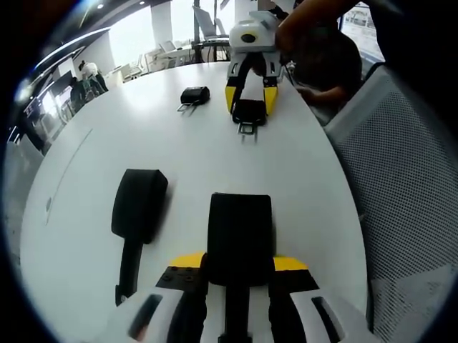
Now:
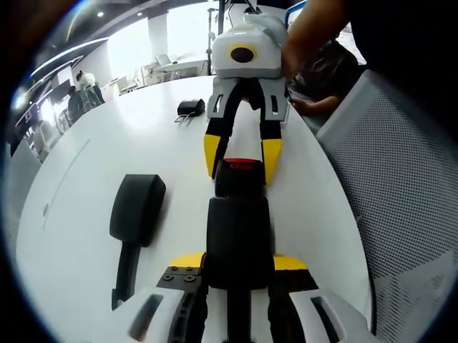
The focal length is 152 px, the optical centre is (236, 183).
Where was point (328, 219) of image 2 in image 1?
[333, 219]
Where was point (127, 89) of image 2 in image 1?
[130, 76]
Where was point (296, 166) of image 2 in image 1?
[303, 161]
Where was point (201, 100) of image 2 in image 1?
[206, 88]
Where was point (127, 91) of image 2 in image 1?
[130, 78]
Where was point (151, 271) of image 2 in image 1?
[153, 268]
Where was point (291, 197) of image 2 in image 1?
[297, 194]
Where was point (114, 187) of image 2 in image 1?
[115, 180]
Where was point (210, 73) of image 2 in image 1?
[215, 60]
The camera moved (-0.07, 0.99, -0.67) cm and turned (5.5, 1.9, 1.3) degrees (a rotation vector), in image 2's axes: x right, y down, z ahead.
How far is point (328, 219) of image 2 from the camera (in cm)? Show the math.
Match in image 1: (333, 219)
Lens distortion: too large to triangulate
Depth by eye ~ 14.2 cm
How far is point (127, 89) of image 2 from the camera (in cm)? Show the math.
Match in image 1: (130, 76)
Lens distortion: too large to triangulate
Depth by eye ~ 249.2 cm
